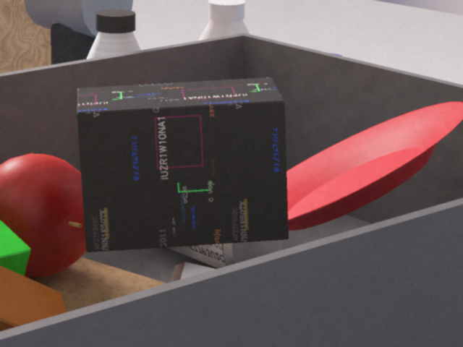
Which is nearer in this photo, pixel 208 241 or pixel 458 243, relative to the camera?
pixel 458 243

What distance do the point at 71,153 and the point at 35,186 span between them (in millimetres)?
201

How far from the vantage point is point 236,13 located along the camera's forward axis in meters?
1.29

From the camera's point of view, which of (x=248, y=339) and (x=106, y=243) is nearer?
(x=248, y=339)

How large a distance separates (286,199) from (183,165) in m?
0.06

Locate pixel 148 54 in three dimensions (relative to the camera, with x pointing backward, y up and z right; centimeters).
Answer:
(-117.8, 8.8, -6.1)

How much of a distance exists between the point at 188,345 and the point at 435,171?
1.418 ft

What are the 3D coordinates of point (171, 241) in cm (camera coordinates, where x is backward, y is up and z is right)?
(-89.7, -3.8, -3.4)

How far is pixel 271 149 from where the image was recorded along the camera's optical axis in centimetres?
88.8

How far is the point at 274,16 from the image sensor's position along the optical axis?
6.33 meters

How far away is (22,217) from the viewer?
946 mm

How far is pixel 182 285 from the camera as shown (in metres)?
0.71

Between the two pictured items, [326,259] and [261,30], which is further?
[261,30]

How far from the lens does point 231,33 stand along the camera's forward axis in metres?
1.29

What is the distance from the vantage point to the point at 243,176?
89.1cm

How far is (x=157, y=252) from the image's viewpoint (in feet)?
3.61

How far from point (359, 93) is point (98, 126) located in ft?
1.07
